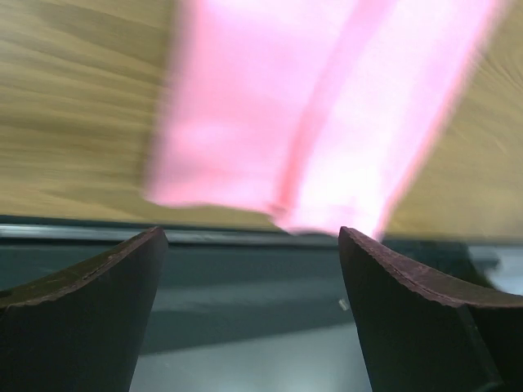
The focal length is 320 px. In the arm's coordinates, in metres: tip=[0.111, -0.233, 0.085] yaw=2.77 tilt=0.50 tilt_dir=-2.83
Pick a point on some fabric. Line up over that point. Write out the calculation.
Fabric: pixel (304, 109)
Spot straight below the gripper: (211, 169)
Error right in the image: about 0.064 m
Error up in the image: about 0.031 m
Image right, in the arm's axes = (cos(yaw), sin(yaw)) = (cos(2.77), sin(2.77)) = (-0.932, 0.363)
Image up, in the arm's axes = (-sin(yaw), cos(yaw)) = (-0.363, -0.932)
Move = error right * image right + error up * image up = 0.064 * (-0.932, 0.363) + 0.031 * (-0.363, -0.932) = (-0.071, -0.006) m
New position = tip + move = (0.111, -0.233) + (-0.071, -0.006) = (0.040, -0.239) m
Distance to move = sqrt((-0.071)^2 + (-0.006)^2) = 0.071 m
Lined up before moving (within 0.02 m)? 0.071 >= 0.02, so no
